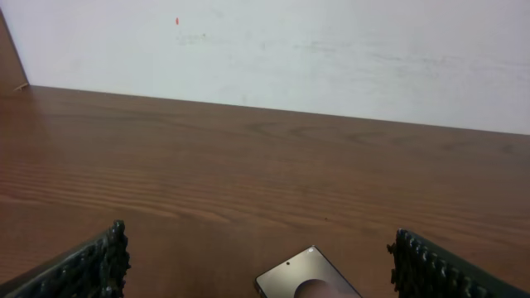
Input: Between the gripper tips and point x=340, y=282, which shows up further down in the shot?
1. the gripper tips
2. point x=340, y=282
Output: 2
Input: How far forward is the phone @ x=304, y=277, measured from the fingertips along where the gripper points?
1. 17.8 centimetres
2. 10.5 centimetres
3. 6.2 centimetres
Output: 2
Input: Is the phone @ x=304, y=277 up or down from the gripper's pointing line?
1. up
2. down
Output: 2
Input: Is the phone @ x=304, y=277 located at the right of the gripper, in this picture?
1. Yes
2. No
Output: 1
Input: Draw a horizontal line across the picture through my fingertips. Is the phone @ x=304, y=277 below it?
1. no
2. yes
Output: 2
